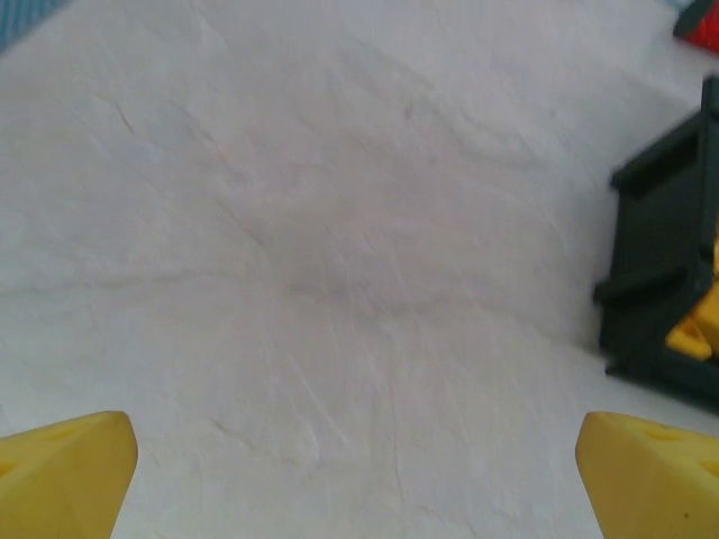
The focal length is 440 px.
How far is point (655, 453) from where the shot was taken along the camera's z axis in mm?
71

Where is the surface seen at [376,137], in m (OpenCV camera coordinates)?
(0.016, -0.089, 0.293)

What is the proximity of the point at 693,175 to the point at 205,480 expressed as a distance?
301mm

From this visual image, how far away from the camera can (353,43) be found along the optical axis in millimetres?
316

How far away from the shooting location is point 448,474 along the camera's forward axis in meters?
0.23

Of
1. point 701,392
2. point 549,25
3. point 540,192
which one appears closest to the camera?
point 701,392

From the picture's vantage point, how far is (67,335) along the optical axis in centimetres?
22.1

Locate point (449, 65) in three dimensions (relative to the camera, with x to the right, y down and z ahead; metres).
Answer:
(0.072, -0.152, 0.325)

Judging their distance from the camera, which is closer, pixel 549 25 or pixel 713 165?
pixel 713 165

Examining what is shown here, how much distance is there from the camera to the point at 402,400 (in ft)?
0.79

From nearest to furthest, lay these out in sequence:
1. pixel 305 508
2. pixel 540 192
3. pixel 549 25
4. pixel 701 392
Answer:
pixel 305 508 → pixel 701 392 → pixel 540 192 → pixel 549 25

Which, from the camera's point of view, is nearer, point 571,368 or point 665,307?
point 665,307

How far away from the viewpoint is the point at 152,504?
20.3 cm

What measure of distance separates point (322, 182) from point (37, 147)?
0.540 feet

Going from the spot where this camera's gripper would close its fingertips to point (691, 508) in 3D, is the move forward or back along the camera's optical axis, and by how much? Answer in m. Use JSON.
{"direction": "back", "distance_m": 0.029}

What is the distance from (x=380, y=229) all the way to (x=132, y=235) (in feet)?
0.47

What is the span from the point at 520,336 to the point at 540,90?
0.638 feet

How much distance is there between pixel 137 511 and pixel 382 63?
0.31 metres

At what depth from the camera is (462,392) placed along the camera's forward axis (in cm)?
24.7

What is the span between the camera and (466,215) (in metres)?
0.29

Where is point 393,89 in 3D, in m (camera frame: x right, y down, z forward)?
(0.029, -0.128, 0.309)

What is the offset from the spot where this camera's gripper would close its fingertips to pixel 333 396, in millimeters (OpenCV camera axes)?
(-11, 32, 141)

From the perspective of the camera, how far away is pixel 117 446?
0.09 metres

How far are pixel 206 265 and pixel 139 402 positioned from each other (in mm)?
78

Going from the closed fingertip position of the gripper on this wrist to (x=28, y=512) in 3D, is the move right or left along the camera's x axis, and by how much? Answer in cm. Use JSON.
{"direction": "left", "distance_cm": 4.9}

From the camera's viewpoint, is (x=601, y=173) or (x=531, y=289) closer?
(x=531, y=289)

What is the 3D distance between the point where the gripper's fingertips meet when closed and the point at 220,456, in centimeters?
15.0
